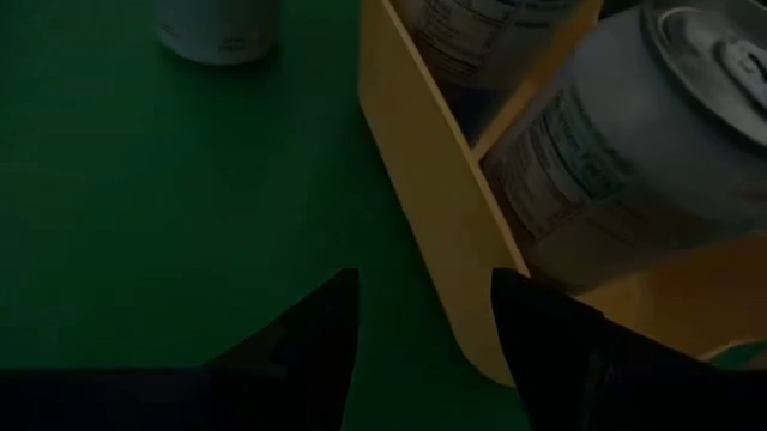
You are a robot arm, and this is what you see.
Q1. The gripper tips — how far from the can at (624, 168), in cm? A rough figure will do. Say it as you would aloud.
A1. Six centimetres

